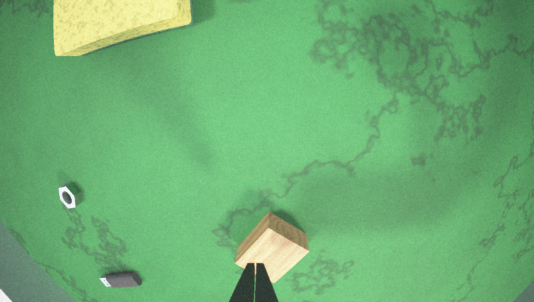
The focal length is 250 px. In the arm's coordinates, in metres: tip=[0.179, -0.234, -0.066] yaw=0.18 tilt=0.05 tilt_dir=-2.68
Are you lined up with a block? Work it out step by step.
Block: at (273, 246)
Going straight down, the gripper lands at: (258, 241)
Error right in the picture ~ 0.009 m
Error up in the picture ~ -0.004 m
Picture right, in the arm's axes = (cos(yaw), sin(yaw)) = (cos(0.18), sin(0.18)) = (0.984, 0.179)
Picture up, in the arm's axes = (-sin(yaw), cos(yaw)) = (-0.179, 0.984)
Move = error right * picture right + error up * picture up = 0.009 * (0.984, 0.179) + (-0.004) * (-0.179, 0.984) = (0.010, -0.002) m
Goal = tip + move = (0.179, -0.234) + (0.010, -0.002) = (0.189, -0.236) m
Length of the move = sqrt(0.010**2 + (-0.002)**2) = 0.010 m
Lined up (within 0.02 m)? 0.010 < 0.02, so yes
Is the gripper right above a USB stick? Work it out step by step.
USB stick: at (121, 279)
Going straight down, the gripper lands at: (258, 241)
Error right in the picture ~ -0.129 m
Error up in the picture ~ -0.073 m
Picture right, in the arm's axes = (cos(yaw), sin(yaw)) = (cos(0.18), sin(0.18)) = (0.984, 0.179)
Picture up, in the arm's axes = (-sin(yaw), cos(yaw)) = (-0.179, 0.984)
Move = error right * picture right + error up * picture up = -0.129 * (0.984, 0.179) + (-0.073) * (-0.179, 0.984) = (-0.114, -0.095) m
Goal = tip + move = (0.179, -0.234) + (-0.114, -0.095) = (0.065, -0.329) m
Length of the move = sqrt((-0.114)**2 + (-0.095)**2) = 0.148 m
Lined up (within 0.02 m)? 0.148 >= 0.02, so no
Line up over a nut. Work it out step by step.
Nut: at (73, 194)
Going straight down, the gripper lands at: (258, 241)
Error right in the picture ~ -0.152 m
Error up in the picture ~ 0.015 m
Picture right, in the arm's axes = (cos(yaw), sin(yaw)) = (cos(0.18), sin(0.18)) = (0.984, 0.179)
Picture up, in the arm's axes = (-sin(yaw), cos(yaw)) = (-0.179, 0.984)
Move = error right * picture right + error up * picture up = -0.152 * (0.984, 0.179) + 0.015 * (-0.179, 0.984) = (-0.152, -0.012) m
Goal = tip + move = (0.179, -0.234) + (-0.152, -0.012) = (0.027, -0.246) m
Length of the move = sqrt((-0.152)**2 + (-0.012)**2) = 0.152 m
Lined up to begin with (within 0.02 m)? 0.152 >= 0.02, so no
